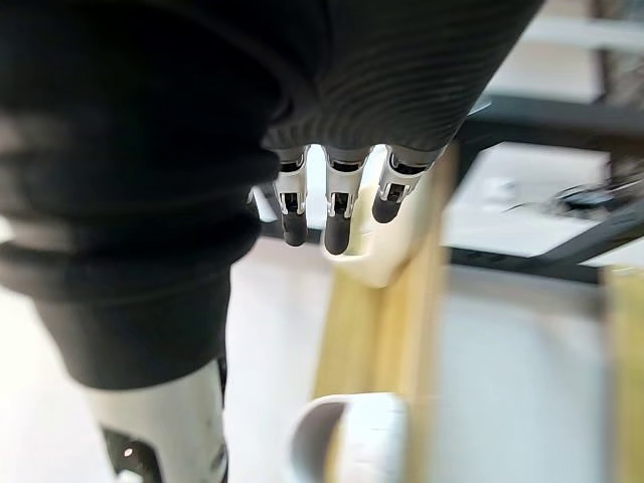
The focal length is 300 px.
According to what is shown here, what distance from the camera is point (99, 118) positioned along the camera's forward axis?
0.125ft

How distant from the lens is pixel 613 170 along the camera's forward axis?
0.679 ft

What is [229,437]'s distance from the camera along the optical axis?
0.452 m

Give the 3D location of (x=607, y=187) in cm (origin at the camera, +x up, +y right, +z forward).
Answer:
(4.8, 21.9, 22.3)

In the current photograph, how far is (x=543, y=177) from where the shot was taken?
23.9cm

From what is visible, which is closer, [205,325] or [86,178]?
[86,178]

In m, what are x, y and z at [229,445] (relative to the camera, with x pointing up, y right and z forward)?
(-0.286, -0.124, 0.448)

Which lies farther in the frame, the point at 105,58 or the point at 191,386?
the point at 191,386

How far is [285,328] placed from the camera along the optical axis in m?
0.478

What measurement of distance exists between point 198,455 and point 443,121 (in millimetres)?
96

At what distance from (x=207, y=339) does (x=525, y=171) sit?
271 millimetres

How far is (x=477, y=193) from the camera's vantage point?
0.285 metres

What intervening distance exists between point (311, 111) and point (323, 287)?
0.431 meters

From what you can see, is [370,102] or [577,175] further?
[577,175]

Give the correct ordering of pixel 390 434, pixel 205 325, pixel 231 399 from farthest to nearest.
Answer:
1. pixel 231 399
2. pixel 390 434
3. pixel 205 325

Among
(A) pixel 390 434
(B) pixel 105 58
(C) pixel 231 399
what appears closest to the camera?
(B) pixel 105 58

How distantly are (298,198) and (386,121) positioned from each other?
75 mm

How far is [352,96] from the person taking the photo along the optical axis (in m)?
0.061

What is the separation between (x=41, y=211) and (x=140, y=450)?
50 millimetres

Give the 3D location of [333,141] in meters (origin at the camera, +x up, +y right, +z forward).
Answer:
(0.028, 0.005, 0.077)

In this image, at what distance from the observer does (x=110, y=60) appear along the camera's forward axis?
36mm

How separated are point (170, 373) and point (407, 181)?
109 millimetres

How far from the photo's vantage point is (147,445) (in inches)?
2.41
